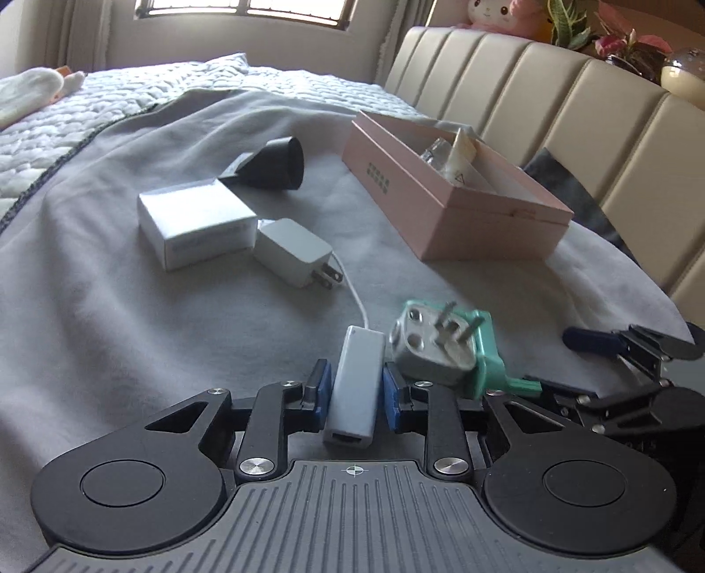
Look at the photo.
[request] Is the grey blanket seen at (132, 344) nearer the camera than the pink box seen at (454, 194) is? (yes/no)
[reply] Yes.
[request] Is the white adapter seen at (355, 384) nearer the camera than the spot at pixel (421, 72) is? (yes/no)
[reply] Yes.
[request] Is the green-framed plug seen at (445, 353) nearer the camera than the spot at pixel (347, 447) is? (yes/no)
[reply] No.
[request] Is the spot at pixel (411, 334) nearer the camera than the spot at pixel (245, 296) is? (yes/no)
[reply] Yes.
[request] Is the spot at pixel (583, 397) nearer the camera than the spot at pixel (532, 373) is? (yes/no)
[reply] Yes.
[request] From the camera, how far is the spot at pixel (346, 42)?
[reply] 1712mm.
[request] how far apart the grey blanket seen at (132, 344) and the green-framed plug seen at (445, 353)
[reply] 148mm.
